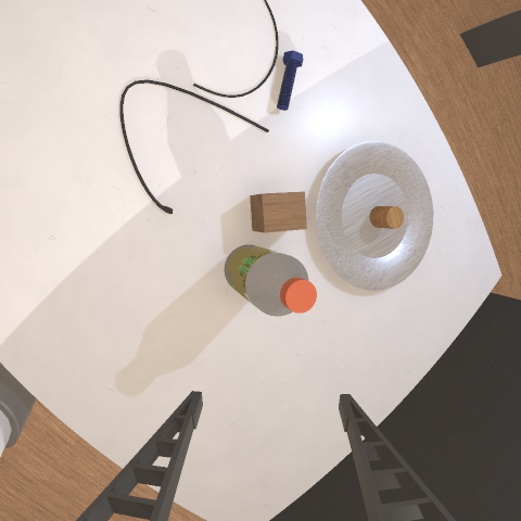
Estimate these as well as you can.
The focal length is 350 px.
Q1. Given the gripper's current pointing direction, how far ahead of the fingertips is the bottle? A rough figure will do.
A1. 20 cm

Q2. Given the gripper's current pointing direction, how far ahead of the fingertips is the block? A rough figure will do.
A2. 30 cm

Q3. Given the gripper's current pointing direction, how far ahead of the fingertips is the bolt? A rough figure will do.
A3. 35 cm

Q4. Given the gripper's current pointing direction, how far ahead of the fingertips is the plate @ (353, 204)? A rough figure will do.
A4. 39 cm

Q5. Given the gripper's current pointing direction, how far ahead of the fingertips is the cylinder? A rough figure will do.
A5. 36 cm

